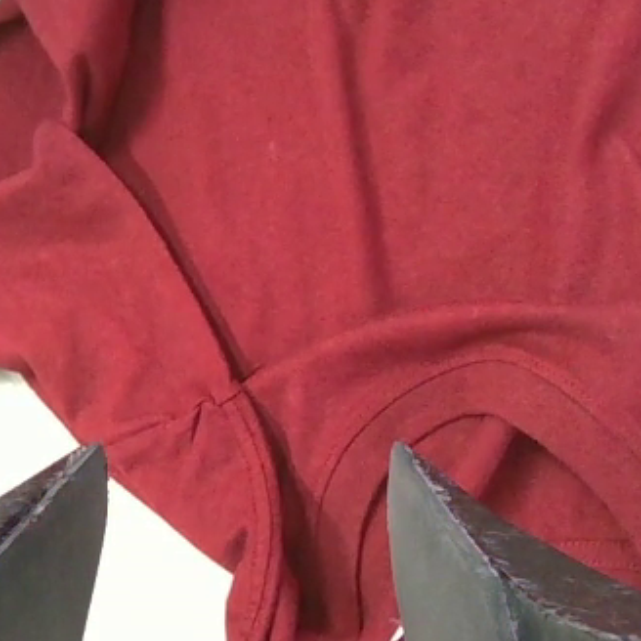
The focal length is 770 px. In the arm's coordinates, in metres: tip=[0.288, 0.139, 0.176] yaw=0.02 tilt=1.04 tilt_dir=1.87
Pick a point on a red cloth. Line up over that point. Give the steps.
Red cloth: at (505, 190)
Spot straight below the gripper: (448, 458)
Gap right in the picture ≈ 0.025 m
Gap up in the picture ≈ 0.100 m
Picture right, in the arm's axes = (cos(yaw), sin(yaw)) = (cos(0.02), sin(0.02)) = (1.000, 0.020)
Picture up, in the arm's axes = (-sin(yaw), cos(yaw)) = (-0.020, 1.000)
Move = gap right · picture right + gap up · picture up = 0.025 · (1.000, 0.020) + 0.100 · (-0.020, 1.000) = (0.023, 0.101) m
Target = tip + move = (0.288, 0.139) + (0.023, 0.101) = (0.311, 0.240) m
Distance to move = √(0.023² + 0.101²) = 0.104 m
Lined up to begin with (within 0.02 m)? 0.104 ≥ 0.02, so no
